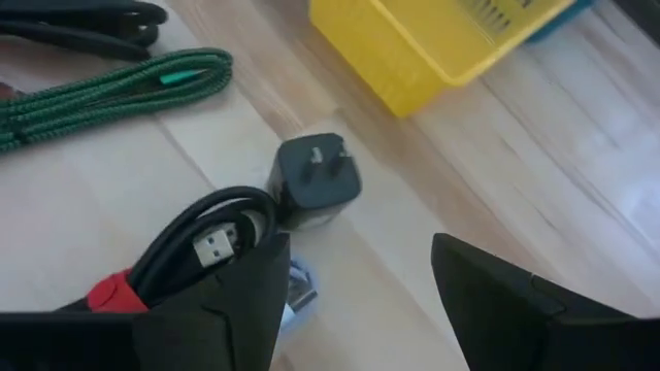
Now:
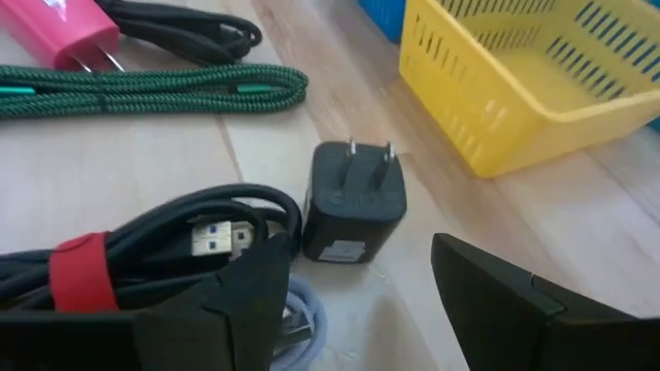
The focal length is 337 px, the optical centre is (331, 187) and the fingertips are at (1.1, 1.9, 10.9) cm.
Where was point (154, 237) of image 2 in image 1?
[169, 266]
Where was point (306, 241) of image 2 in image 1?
[282, 218]
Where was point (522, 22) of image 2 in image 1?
out of view
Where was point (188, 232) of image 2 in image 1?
[191, 249]
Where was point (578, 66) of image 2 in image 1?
out of view
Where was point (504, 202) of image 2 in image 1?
[420, 134]
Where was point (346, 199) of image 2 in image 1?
[315, 191]
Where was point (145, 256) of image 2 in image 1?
[167, 281]
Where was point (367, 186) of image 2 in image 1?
[327, 175]
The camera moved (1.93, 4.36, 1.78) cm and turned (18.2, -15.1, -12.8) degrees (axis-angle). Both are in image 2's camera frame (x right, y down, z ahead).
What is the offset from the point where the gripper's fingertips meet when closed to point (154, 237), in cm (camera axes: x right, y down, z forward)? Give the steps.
Match in image 1: (169, 266)
Lens distortion: small
Without the rotation = (169, 266) rotated by (-18.2, 15.1, 12.8) degrees = (231, 346)
Shift in y = 346 - 237 = 109 px
Pixels from centre = 346 - 187 = 159 px
Depth = (focal length * move down - pixels from centre * move ahead) / shift = (337 * 4.36 - 159 * 1.78) / 109 = (1469.32 - 283.02) / 109 = 1186.3 / 109 = 10.9 cm
Right of the camera = (x - centre x) * depth / focal length = (154 - 331) * 10.9 / 337 = -5.7 cm
Down from the camera = (y - centre y) * depth / focal length = (237 - 187) * 10.9 / 337 = 1.6 cm
Offset = (right, down, depth) - fingertips = (-5.7, 1.6, 10.9) - (1.1, 1.9, 10.9) = (-6.8, -0.3, 0.0) cm
Between the fingers? no
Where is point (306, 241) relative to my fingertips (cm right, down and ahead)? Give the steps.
Match in image 1: (282, 218)
Lens distortion: small
Without the rotation = (282, 218) rotated by (-18.2, 15.1, 12.8) degrees = (352, 330)
Shift in y = 330 - 241 = 89 px
Pixels from centre = 330 - 187 = 143 px
Depth = (focal length * move down - pixels from centre * move ahead) / shift = (337 * 4.36 - 143 * 1.78) / 89 = (1469.32 - 254.54) / 89 = 1214.78 / 89 = 13.6 cm
Right of the camera = (x - centre x) * depth / focal length = (306 - 331) * 13.6 / 337 = -1.0 cm
Down from the camera = (y - centre y) * depth / focal length = (241 - 187) * 13.6 / 337 = 2.2 cm
Offset = (right, down, depth) - fingertips = (-1.0, 2.2, 13.6) - (1.1, 1.9, 10.9) = (-2.1, 0.3, 2.7) cm
Between the fingers? no
